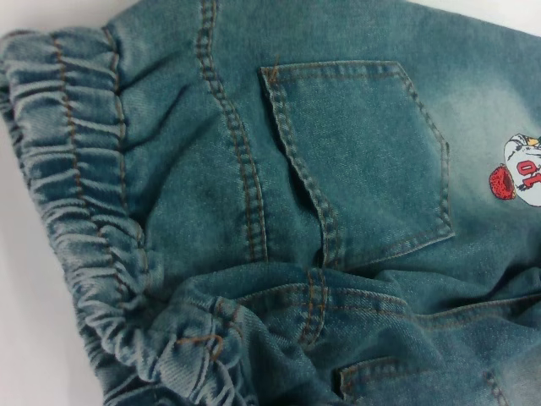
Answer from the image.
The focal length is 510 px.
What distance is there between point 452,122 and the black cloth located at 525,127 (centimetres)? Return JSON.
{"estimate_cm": null}
Locate the waist with one point. Return JSON.
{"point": [77, 194]}
